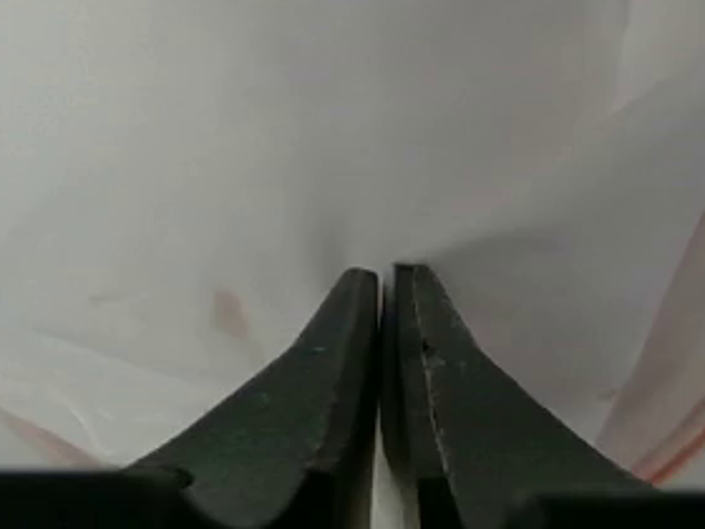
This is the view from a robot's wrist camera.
the surface at [144, 253] camera range:
186mm.
dist the surface at [230, 323] to the surface at [205, 79]:
45mm.
the surface at [94, 132] depth from viewpoint:
183mm.
farther target (the surface at [49, 64], the surface at [308, 424]):
The surface at [49, 64].
the surface at [205, 79] distance from viewpoint:
177mm.
the surface at [230, 323] distance to camera:
185mm.
viewer distance to the surface at [552, 44]:
177mm.
distance from the surface at [552, 44] to the surface at [308, 424]:
110mm.
